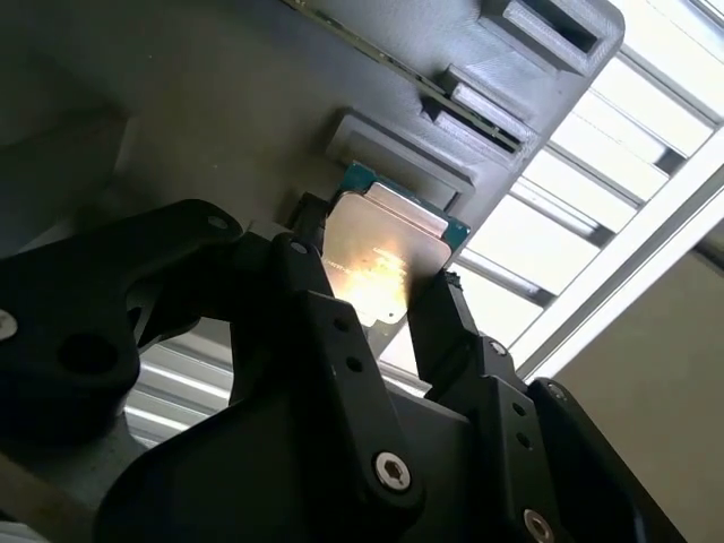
Question: Depth of the spot at pixel x=395, y=329 from the viewer (m)?
Answer: 0.223 m

Question: Depth of the spot at pixel x=655, y=316 from the viewer (m)?
Answer: 0.266 m

Question: Depth of the spot at pixel x=51, y=198 from the viewer (m)?
Answer: 0.138 m

Question: Depth of the spot at pixel x=679, y=279 from the viewer (m)?
Answer: 0.275 m

Question: Depth of the spot at pixel x=153, y=97 from the viewer (m)?
Answer: 0.164 m

Question: Depth of the spot at pixel x=393, y=362 from the viewer (m)?
Answer: 0.244 m

